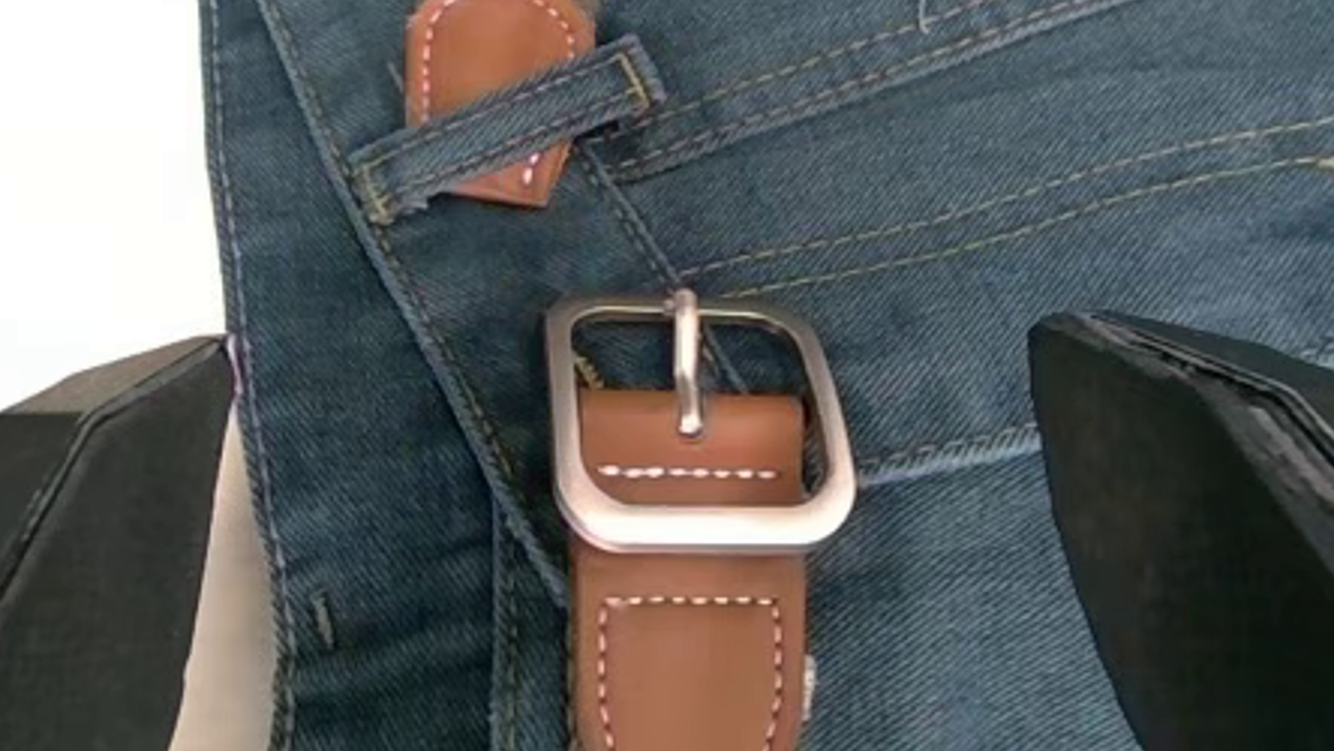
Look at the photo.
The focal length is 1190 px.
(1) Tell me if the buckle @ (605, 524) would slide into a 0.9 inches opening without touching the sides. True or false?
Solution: false
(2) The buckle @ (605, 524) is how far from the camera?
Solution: 6 inches
